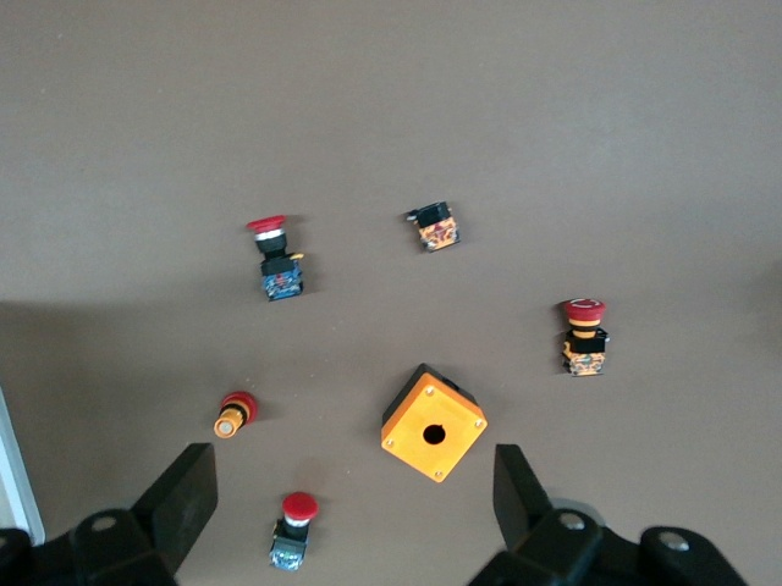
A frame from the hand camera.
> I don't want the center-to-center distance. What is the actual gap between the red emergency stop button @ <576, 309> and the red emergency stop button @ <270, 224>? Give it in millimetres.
289
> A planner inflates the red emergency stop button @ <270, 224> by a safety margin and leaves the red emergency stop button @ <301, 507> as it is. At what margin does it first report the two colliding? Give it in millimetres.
287
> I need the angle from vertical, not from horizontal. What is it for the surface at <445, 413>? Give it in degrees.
89
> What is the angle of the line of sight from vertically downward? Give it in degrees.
10
